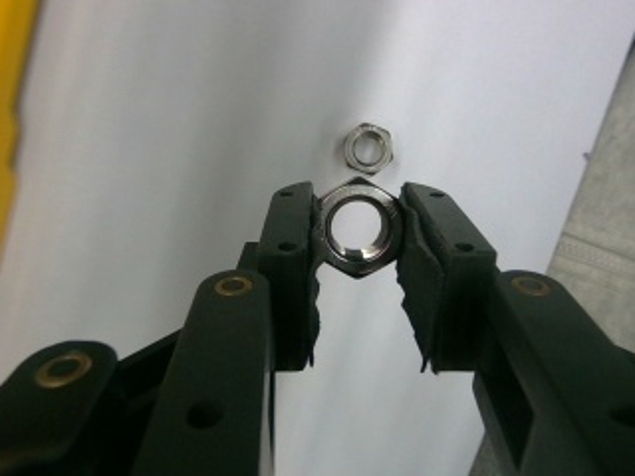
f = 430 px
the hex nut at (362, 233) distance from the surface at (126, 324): 0.124 meters.
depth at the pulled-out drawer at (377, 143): No pulled-out drawer in view.
